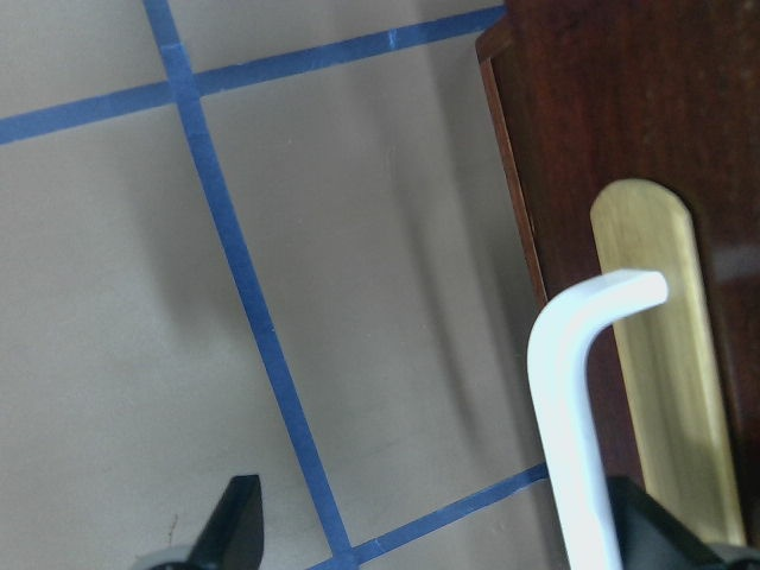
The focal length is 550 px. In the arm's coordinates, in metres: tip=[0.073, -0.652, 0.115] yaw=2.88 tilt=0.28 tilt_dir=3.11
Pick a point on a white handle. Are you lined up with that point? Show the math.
White handle: at (565, 329)
Going straight down, the gripper lands at: (346, 392)
Error right in the image ≈ 0.024 m
Error up in the image ≈ 0.048 m
Image right, in the arm's axes = (cos(yaw), sin(yaw)) = (cos(2.88), sin(2.88)) = (-0.966, 0.259)
Image up, in the arm's axes = (-sin(yaw), cos(yaw)) = (-0.259, -0.966)
Move = error right × image right + error up × image up = 0.024 × (-0.966, 0.259) + 0.048 × (-0.259, -0.966) = (-0.036, -0.040) m
Goal = tip + move = (0.073, -0.652) + (-0.036, -0.040) = (0.037, -0.692) m
Distance to move = √((-0.036)² + (-0.040)²) = 0.054 m
Lined up (within 0.02 m)? 0.054 ≥ 0.02, so no
